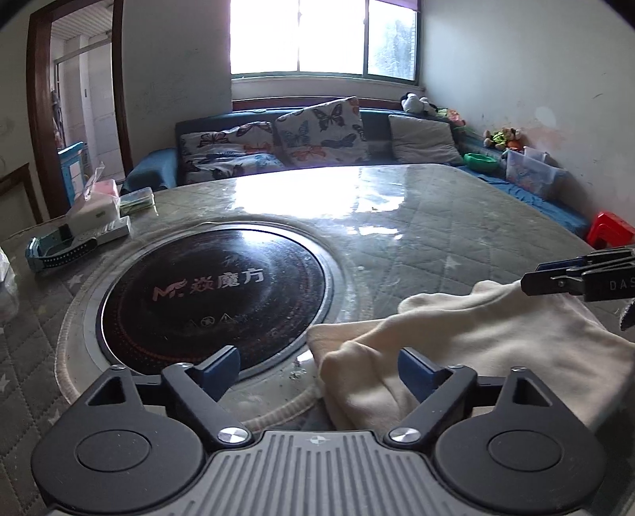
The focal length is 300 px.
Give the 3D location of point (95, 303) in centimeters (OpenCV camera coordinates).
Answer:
(-23.0, 2.4, 23.6)

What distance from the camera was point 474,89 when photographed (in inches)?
78.69

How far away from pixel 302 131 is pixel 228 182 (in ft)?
4.848

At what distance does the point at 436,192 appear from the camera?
0.487 m

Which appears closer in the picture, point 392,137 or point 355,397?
point 355,397

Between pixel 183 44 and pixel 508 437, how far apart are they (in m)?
2.261

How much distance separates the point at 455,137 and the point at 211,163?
6.570 ft

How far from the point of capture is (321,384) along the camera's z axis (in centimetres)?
17.8

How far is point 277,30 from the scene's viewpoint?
6.506 ft

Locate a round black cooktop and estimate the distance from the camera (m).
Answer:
(214, 294), 0.256 m

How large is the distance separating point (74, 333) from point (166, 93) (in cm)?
200.9

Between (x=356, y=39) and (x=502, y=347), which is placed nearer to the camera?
(x=502, y=347)

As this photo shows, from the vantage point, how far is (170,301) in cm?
24.6

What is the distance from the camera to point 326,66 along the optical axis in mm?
2340

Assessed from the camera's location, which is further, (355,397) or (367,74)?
(367,74)

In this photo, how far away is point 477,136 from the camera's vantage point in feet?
6.682

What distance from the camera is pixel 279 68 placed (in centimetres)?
222.8

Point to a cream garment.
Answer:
[476, 349]

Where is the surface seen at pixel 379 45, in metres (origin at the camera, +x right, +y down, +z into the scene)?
(0.621, -2.446, 2.315)
